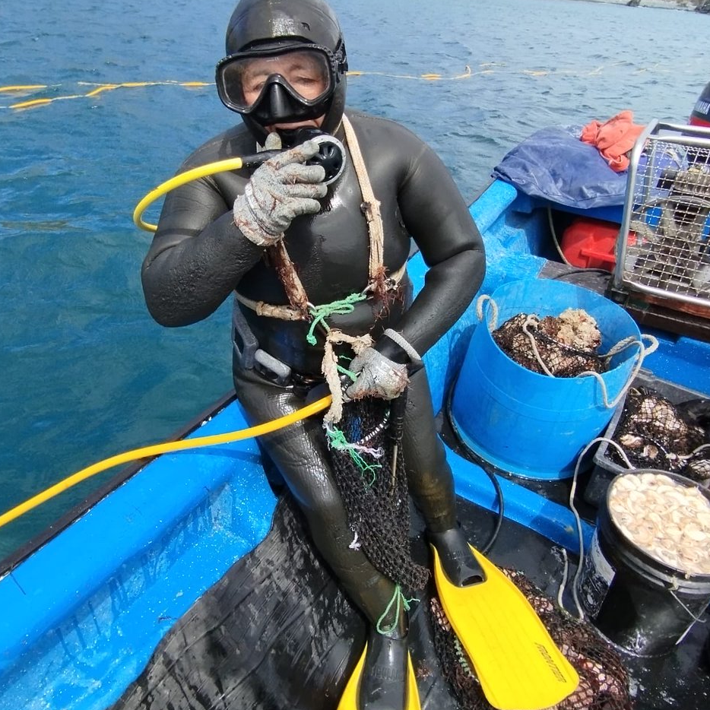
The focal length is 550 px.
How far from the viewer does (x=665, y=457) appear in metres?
2.66

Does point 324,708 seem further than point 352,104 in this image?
No

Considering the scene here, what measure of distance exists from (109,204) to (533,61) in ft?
57.8

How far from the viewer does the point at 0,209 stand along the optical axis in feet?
21.5

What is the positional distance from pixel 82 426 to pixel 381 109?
9.77 meters

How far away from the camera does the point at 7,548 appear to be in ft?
11.2

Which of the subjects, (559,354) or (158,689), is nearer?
(158,689)

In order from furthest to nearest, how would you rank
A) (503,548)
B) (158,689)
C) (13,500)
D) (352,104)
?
1. (352,104)
2. (13,500)
3. (503,548)
4. (158,689)

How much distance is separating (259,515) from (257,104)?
1539 millimetres

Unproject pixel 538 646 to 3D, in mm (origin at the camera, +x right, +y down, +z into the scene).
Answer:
(655, 1041, 2024)

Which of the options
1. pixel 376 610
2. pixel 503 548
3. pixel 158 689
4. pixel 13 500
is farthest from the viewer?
pixel 13 500

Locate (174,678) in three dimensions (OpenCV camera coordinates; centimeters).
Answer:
(-58, 104, 179)

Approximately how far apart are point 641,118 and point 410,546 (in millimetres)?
14155

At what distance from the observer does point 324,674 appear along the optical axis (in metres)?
2.05

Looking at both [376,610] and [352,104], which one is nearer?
[376,610]

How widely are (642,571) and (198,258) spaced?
178 centimetres

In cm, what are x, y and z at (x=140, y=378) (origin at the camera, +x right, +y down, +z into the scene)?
(-188, 21, 481)

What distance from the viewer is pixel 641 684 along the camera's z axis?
2.08 metres

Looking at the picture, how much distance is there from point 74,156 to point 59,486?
791cm

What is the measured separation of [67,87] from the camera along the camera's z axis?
10557mm

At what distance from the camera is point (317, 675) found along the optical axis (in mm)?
2038

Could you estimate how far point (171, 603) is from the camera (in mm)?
1919

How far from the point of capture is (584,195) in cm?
405
